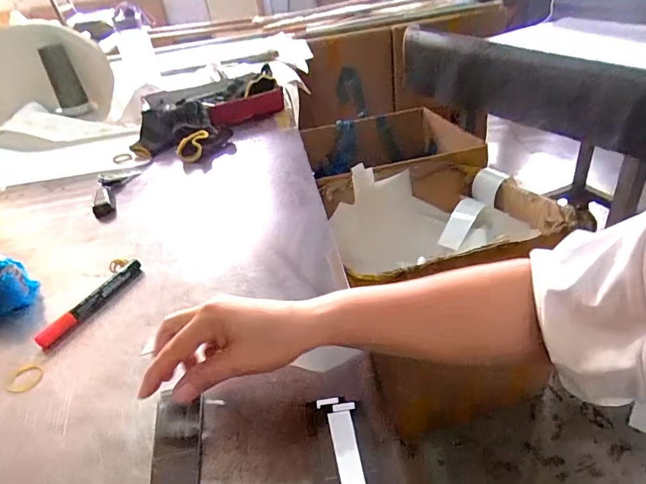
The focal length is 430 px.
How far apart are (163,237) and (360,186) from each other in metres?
0.70

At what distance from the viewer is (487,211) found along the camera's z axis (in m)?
1.18

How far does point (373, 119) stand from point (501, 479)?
125.7 centimetres

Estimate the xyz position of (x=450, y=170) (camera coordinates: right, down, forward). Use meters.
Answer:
(0.372, -0.209, 1.256)

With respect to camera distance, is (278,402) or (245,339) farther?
(278,402)

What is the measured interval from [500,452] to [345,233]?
2.357 feet

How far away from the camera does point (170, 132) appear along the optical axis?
3.097 feet

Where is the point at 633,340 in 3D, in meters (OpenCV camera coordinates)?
(0.193, 0.061, 0.267)

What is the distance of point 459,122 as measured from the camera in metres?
1.50

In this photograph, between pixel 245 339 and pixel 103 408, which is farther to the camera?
pixel 103 408

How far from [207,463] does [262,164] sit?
553 mm

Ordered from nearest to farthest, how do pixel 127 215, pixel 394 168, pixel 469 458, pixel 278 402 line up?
pixel 278 402 → pixel 127 215 → pixel 469 458 → pixel 394 168

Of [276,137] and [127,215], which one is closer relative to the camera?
[127,215]

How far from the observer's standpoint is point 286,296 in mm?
481

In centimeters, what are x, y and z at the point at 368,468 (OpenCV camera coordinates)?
(3.1, 15.4, 29.2)

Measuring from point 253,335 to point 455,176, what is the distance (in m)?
1.09

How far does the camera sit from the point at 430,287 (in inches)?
13.94

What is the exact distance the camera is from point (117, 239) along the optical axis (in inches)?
23.76

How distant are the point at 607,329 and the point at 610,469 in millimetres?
1064

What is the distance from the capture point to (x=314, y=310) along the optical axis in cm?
32.6

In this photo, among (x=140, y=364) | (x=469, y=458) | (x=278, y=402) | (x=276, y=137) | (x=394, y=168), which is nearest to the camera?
(x=278, y=402)

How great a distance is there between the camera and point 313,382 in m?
0.36

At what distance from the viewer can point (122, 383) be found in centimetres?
38.0
